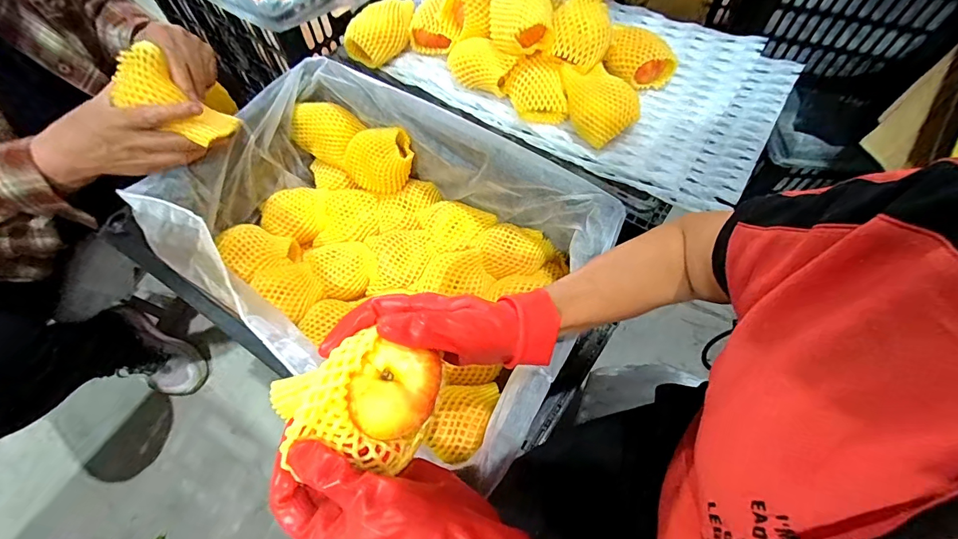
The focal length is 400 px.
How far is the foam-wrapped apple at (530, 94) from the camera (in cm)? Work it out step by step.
Edge pixels: (537, 54), (537, 123)
Actual span ≈ 9.7 cm
Span in the image = 123 - 54 = 69 px
Distance from the camera = focal length * actual span / span in the image = 400 * 9.7 / 69 = 56.2 cm
